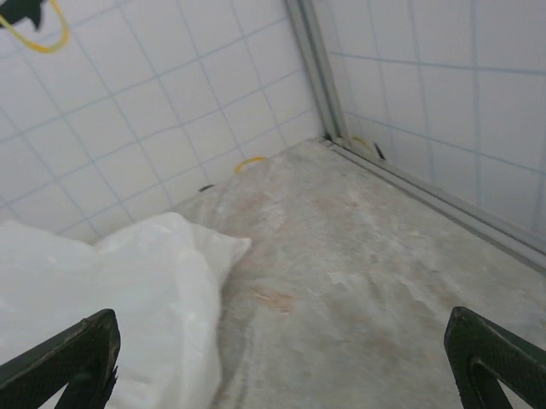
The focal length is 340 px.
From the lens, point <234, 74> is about 527 mm away.
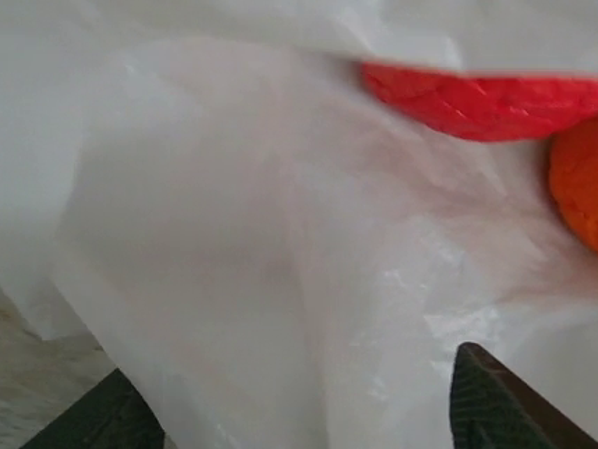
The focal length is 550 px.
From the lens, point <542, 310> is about 171 mm away.
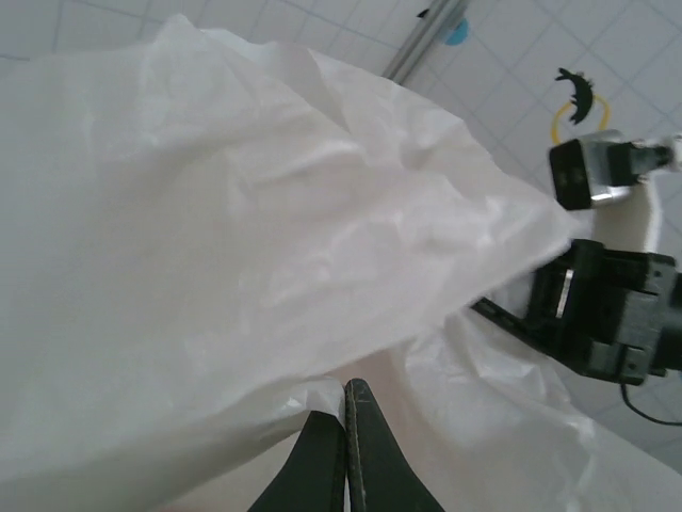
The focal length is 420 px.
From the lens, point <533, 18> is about 619 mm away.
